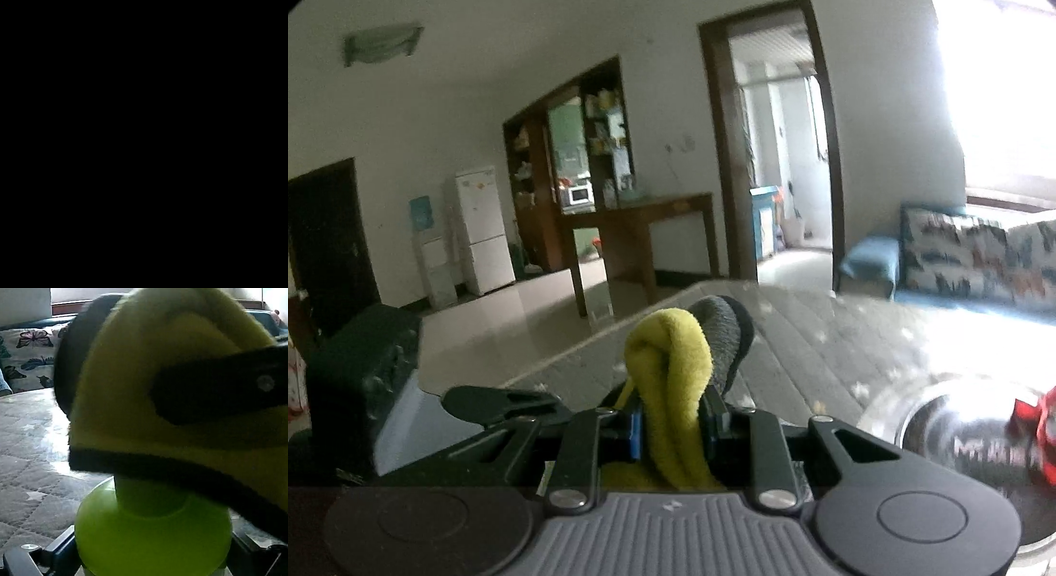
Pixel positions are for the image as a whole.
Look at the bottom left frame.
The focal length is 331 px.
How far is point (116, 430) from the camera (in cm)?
10.6
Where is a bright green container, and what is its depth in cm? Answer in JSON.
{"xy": [153, 540], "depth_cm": 10.5}
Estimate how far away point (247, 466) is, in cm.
10.3
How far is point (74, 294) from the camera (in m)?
2.460
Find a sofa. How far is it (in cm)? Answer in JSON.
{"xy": [20, 358], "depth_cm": 162.6}
